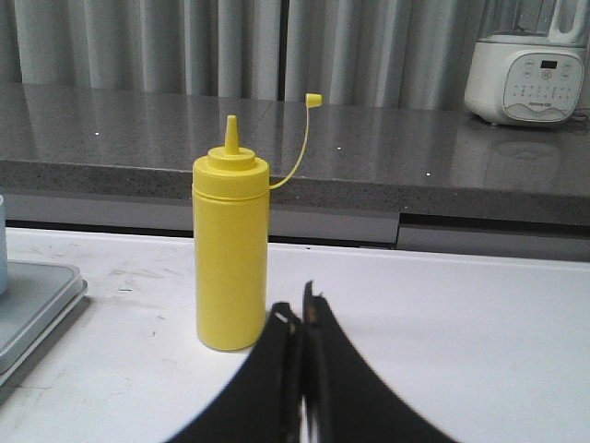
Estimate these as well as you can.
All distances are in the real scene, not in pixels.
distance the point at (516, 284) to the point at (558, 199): 11.7cm
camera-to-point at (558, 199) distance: 55.5cm
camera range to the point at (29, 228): 62.0cm
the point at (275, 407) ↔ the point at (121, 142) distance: 67.4cm
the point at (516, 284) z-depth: 53.8cm
